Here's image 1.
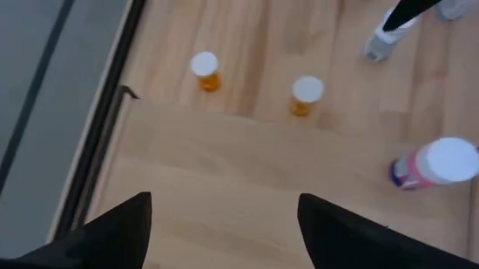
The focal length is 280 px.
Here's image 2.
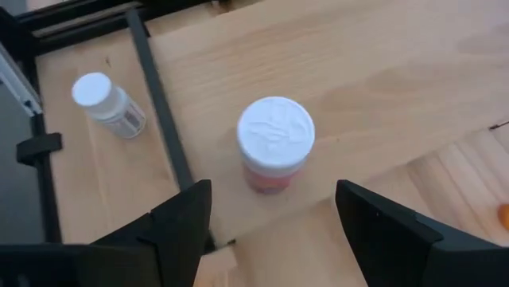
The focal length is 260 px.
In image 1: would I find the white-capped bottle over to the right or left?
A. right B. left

A. right

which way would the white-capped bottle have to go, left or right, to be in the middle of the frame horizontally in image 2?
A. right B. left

A. right

